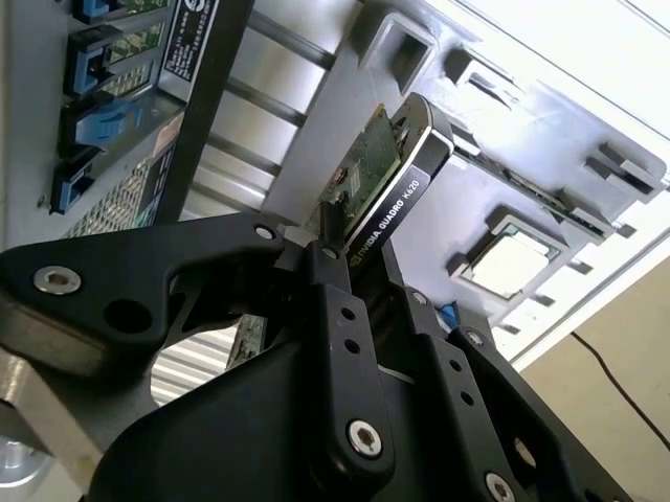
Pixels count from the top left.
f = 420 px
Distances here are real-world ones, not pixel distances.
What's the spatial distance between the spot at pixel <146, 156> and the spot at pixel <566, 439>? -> 20.7 cm
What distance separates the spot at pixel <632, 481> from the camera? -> 213.4 cm
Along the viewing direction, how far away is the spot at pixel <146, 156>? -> 20.7 cm
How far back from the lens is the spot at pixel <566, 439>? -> 8.8 cm
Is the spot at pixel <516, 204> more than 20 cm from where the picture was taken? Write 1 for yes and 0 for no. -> 1
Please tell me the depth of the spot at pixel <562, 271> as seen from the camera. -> 31.8 cm
